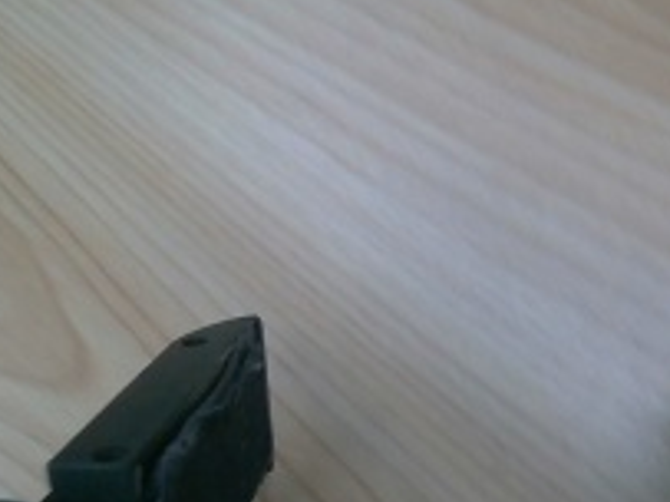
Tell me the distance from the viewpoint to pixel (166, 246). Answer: ~13.2 centimeters
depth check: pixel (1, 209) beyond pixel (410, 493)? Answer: Yes
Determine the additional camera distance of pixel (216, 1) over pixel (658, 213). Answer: ~3.1 centimeters
